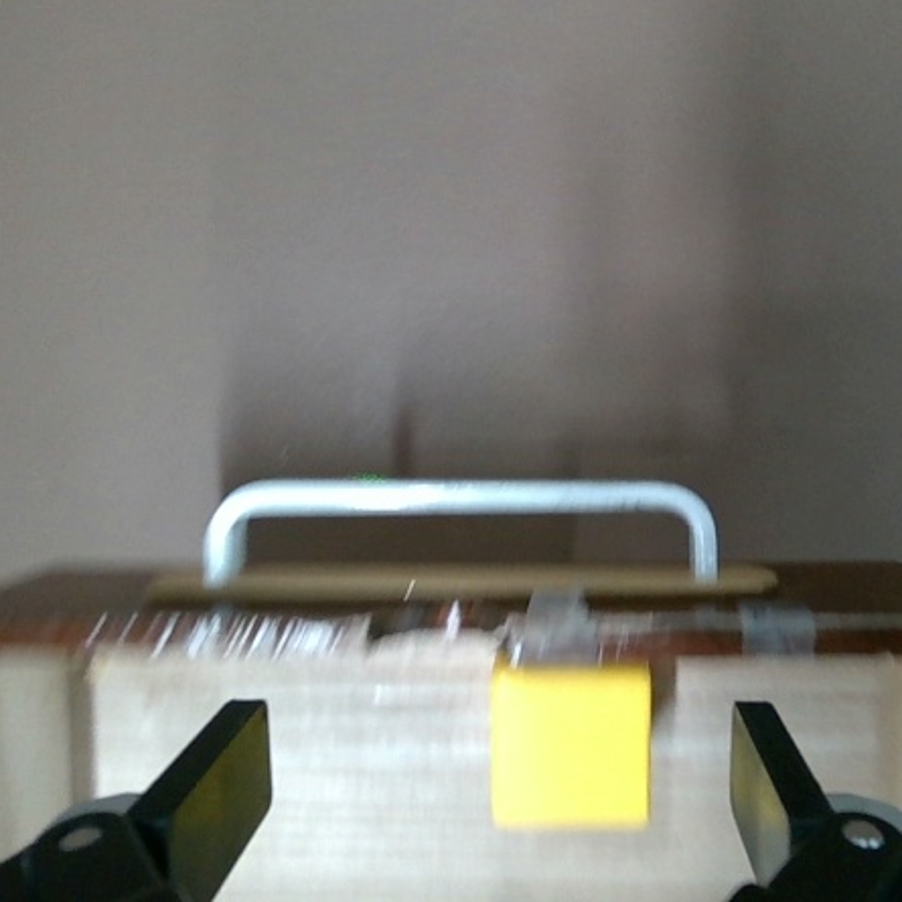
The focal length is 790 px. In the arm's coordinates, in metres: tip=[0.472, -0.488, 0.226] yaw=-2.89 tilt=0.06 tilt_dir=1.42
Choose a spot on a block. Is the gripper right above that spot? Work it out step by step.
Block: at (572, 744)
Going straight down, the gripper lands at: (521, 604)
Offset right in the picture ≈ 0.014 m
Offset up in the picture ≈ -0.066 m
Picture right, in the arm's axes = (cos(yaw), sin(yaw)) = (cos(-2.89), sin(-2.89)) = (-0.969, -0.249)
Picture up, in the arm's axes = (-sin(yaw), cos(yaw)) = (0.249, -0.969)
Move = offset right * picture right + offset up * picture up = 0.014 * (-0.969, -0.249) + (-0.066) * (0.249, -0.969) = (-0.030, 0.060) m
Goal = tip + move = (0.472, -0.488) + (-0.030, 0.060) = (0.442, -0.428) m
Distance to move = sqrt((-0.030)^2 + 0.060^2) = 0.067 m
Lined up (within 0.02 m)? 0.067 >= 0.02, so no
